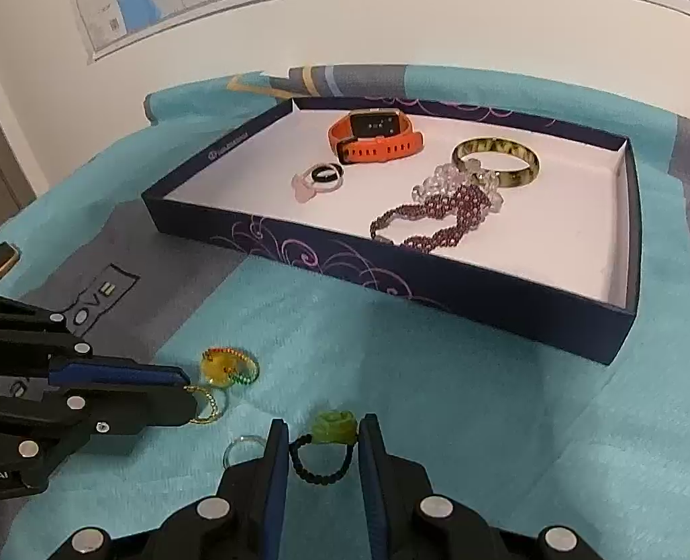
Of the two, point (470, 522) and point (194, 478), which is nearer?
point (470, 522)

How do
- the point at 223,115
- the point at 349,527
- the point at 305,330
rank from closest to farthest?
the point at 349,527 < the point at 305,330 < the point at 223,115

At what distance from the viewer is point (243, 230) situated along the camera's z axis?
22.1cm

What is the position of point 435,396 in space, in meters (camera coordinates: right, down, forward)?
(0.035, 0.043, 0.148)

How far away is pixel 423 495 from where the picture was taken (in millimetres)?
82

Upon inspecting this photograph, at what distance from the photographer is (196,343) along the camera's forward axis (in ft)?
0.623

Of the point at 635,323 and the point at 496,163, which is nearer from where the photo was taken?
the point at 635,323

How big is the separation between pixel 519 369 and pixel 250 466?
0.362ft

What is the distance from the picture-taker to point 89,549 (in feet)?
0.173

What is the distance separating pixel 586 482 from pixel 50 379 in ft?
0.669

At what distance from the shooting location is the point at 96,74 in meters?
0.628

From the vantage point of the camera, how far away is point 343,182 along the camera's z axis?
0.278 metres

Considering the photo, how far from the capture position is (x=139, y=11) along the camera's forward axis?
477mm

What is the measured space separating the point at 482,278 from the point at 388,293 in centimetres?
5.1

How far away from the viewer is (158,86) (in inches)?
22.59

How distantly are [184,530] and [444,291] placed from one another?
137mm

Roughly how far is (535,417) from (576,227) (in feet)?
0.420

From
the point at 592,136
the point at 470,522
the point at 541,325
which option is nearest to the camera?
the point at 470,522

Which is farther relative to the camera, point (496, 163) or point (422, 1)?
point (422, 1)

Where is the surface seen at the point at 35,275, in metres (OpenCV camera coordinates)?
(-0.259, -0.012, 0.276)

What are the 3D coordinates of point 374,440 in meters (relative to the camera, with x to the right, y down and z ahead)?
(0.008, 0.042, 0.102)

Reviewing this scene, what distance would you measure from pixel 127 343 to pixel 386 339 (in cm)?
13.7

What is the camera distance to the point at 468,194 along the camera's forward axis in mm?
220
